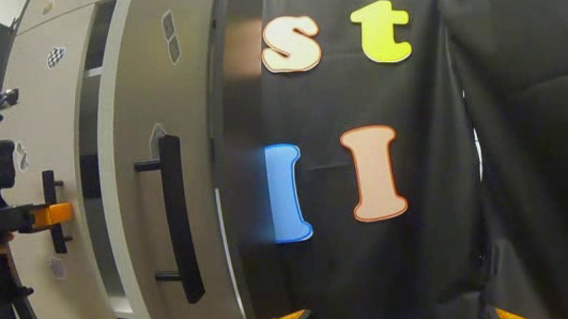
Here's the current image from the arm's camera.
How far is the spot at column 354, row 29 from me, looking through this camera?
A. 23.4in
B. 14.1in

A

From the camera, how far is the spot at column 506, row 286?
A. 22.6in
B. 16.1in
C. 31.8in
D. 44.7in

B

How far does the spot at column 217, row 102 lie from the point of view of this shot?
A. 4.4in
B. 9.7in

B

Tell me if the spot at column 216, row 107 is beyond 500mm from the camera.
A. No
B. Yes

A

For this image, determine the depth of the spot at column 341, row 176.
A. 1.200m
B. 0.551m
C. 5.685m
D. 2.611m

B

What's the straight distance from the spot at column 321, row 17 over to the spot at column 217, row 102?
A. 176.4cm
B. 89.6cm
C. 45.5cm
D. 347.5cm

C

